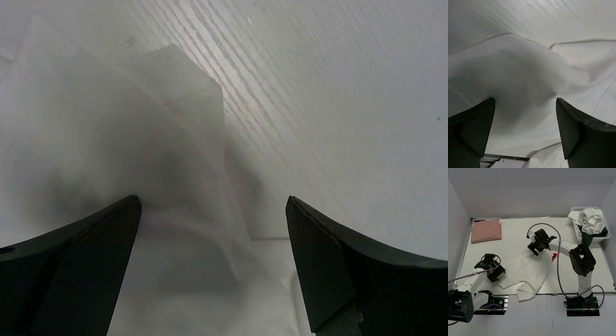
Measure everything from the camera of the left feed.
- How much further from the camera does the white t-shirt at (x=105, y=126) appear to be than pixel (x=102, y=244)?
- Approximately 1.9 in
- distance camera pixel (x=363, y=134)
- Approximately 7.1 in
- For the log: distance between pixel (x=379, y=292) and the white t-shirt at (x=105, y=126)?
- Approximately 5.7 in
